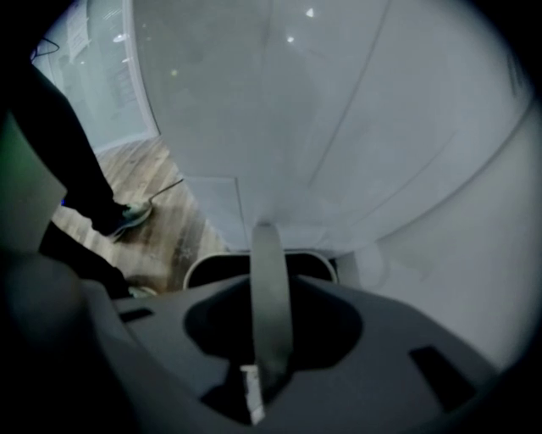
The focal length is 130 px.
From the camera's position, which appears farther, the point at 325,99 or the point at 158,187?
the point at 158,187

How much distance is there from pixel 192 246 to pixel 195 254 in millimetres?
34

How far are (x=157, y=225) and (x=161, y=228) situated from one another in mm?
27

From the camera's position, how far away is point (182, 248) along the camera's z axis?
0.404 meters

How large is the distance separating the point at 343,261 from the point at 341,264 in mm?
11

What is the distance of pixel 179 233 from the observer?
0.428 meters

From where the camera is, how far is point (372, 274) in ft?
0.698

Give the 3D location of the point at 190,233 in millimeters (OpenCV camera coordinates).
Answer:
(-312, 74, 436)

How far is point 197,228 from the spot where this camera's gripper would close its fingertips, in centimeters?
44.5

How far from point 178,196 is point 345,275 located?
707 millimetres

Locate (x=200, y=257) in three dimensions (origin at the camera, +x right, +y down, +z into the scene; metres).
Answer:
(-0.257, 0.153, 0.405)

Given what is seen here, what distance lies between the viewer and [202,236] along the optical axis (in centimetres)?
43.9

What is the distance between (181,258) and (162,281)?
0.117m

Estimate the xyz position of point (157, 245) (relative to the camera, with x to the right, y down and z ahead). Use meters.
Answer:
(-0.446, 0.122, 0.389)

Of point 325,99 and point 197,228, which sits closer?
point 325,99

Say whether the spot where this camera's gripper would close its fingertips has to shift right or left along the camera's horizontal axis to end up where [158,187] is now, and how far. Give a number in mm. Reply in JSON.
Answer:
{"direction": "left", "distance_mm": 572}

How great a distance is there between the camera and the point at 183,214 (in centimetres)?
46.7

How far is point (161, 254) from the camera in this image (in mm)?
377

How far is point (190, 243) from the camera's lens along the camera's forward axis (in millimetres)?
419

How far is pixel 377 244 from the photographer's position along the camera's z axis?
0.682ft

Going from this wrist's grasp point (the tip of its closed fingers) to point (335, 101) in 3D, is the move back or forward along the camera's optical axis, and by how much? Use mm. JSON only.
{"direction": "back", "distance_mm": 70}

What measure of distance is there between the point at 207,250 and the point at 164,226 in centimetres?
22.3

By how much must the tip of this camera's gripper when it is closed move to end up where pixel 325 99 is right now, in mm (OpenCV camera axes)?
(27, -96, -70)

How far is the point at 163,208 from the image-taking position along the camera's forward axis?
0.466 m
